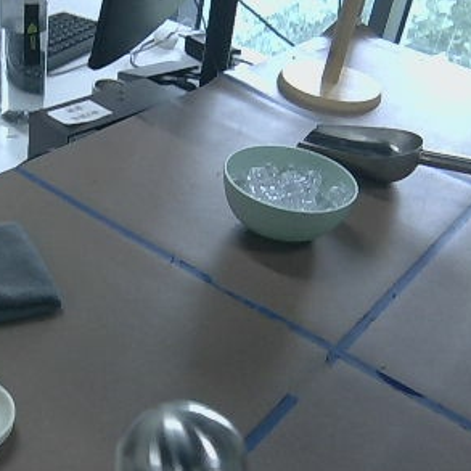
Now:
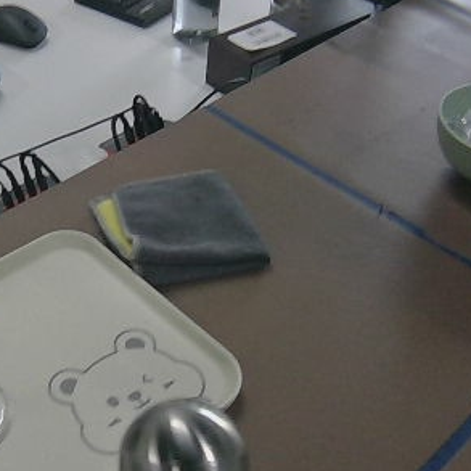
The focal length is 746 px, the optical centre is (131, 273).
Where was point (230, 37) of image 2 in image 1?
[50, 113]
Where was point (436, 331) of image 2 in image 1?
[215, 366]
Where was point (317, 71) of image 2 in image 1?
[124, 140]
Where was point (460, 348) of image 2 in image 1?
[237, 380]
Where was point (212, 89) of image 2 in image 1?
[28, 158]
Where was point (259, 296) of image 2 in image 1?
[46, 338]
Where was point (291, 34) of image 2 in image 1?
[107, 112]
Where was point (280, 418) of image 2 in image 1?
[54, 453]
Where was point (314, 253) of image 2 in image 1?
[105, 298]
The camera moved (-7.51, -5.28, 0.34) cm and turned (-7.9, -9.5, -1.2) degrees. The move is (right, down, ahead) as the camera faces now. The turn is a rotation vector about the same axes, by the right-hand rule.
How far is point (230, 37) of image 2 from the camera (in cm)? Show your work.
Match in image 1: (50, 113)
Lens distortion: small
Corrected for the turn = (50, 113) rotated by (7.9, 9.5, 1.2) degrees = (178, 2)
Parallax in x = 178 - 230 = -52 px
Pixels from centre = 178 - 131 = 47 px
Depth = (focal length * move right - pixels from centre * move ahead) / parallax = (746 * (-7.51) - 47 * 0.34) / (-52) = (-5602.46 - 15.98) / (-52) = -5618.44 / (-52) = 108.0 cm
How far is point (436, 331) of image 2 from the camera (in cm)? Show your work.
Match in image 1: (215, 366)
Lens distortion: small
Corrected for the turn = (215, 366) rotated by (7.9, 9.5, 1.2) degrees = (342, 267)
Parallax in x = 342 - 436 = -94 px
Pixels from centre = 342 - 131 = 211 px
Depth = (focal length * move right - pixels from centre * move ahead) / parallax = (746 * (-7.51) - 211 * 0.34) / (-94) = (-5602.46 - 71.74) / (-94) = -5674.2 / (-94) = 60.4 cm
